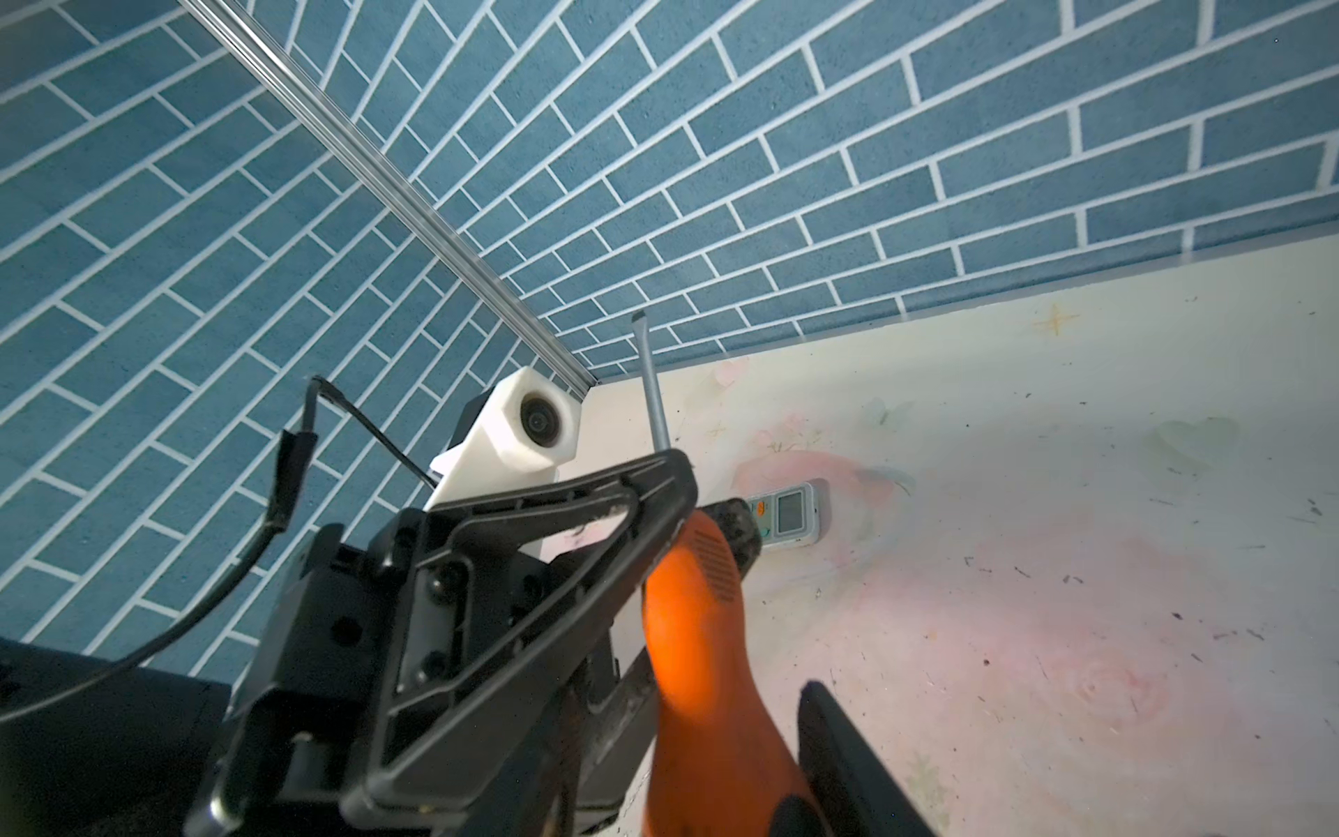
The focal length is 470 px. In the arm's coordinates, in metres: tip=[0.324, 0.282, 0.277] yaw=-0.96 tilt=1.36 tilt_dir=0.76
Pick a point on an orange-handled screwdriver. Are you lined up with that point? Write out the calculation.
Orange-handled screwdriver: at (702, 615)
Spot straight below the gripper: (676, 708)
Offset right in the image ≈ 0.015 m
Offset up in the image ≈ 0.008 m
Image right, in the arm's axes = (cos(yaw), sin(yaw)) = (cos(-0.96), sin(-0.96)) = (0.574, -0.819)
Image up, in the arm's axes = (-sin(yaw), cos(yaw)) = (0.819, 0.574)
Move = offset right * image right + offset up * image up = 0.015 * (0.574, -0.819) + 0.008 * (0.819, 0.574) = (0.015, -0.008) m
New position = tip + move = (0.324, 0.282) + (0.015, -0.008) = (0.339, 0.274) m
Length of the move = sqrt(0.015^2 + (-0.008)^2) = 0.017 m
Lined up (within 0.02 m)? 0.017 < 0.02, so yes
